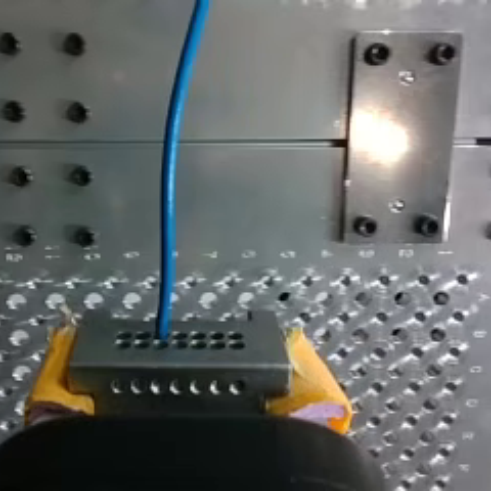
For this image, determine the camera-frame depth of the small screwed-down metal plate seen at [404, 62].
11.4 in
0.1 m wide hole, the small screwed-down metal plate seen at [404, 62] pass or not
yep
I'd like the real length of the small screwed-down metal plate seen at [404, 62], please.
3.9 in
